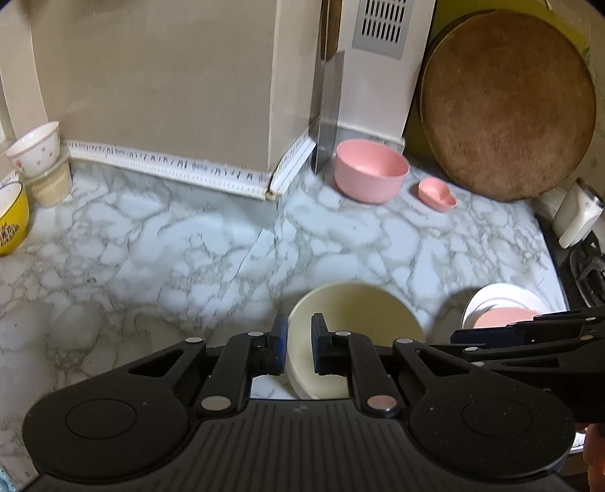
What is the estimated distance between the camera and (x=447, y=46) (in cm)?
29.2

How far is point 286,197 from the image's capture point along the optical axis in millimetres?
352

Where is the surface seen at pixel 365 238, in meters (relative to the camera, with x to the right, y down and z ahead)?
(0.085, -0.018, 0.359)

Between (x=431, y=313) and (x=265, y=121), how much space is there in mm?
272

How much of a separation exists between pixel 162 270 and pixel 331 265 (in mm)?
196

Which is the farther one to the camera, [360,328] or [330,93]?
[330,93]

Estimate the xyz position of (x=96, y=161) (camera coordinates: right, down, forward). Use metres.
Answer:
(-0.323, -0.144, 0.350)

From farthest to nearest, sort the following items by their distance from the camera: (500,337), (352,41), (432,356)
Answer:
(352,41) > (500,337) > (432,356)

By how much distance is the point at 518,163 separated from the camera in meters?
0.40

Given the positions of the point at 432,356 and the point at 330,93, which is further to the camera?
the point at 330,93

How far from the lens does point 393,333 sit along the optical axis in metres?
0.20

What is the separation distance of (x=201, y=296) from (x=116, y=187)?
0.870 ft

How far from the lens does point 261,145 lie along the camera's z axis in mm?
280

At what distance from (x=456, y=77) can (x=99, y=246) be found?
572 mm

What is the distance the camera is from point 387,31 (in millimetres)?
325

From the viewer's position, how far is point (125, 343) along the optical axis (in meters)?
0.23

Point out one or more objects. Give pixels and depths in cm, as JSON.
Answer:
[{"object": "large round brown board", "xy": [507, 102], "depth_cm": 32.2}, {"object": "round cream-coloured plastic bowl", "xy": [359, 318], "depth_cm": 21.2}]

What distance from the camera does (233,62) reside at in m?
0.22
